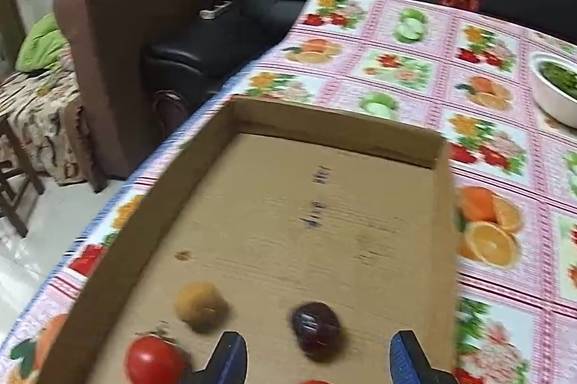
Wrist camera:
**After a 90-degree clockwise rotation of the image, is the dark plum positioned above or below the brown fruit at (197, 304)? Return JSON.**
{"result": "below"}

**If a person looks straight into the lens, is the brown fruit at (197, 304) on their left side relative to the dark plum? Return JSON.**
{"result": "no"}

